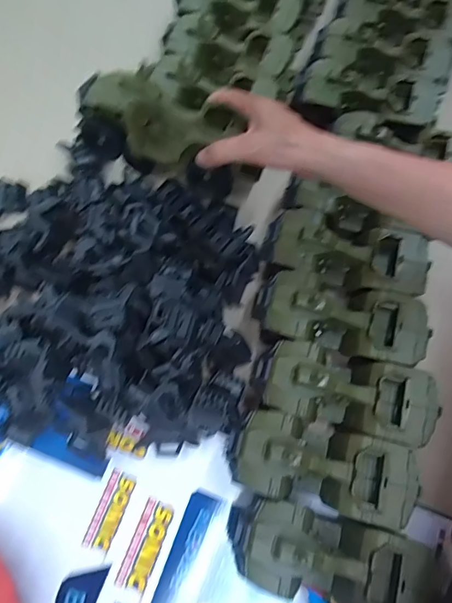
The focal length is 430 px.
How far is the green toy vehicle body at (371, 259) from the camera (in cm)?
51.4
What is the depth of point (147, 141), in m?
0.404
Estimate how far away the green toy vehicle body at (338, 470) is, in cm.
45.0
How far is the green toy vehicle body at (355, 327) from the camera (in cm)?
49.1
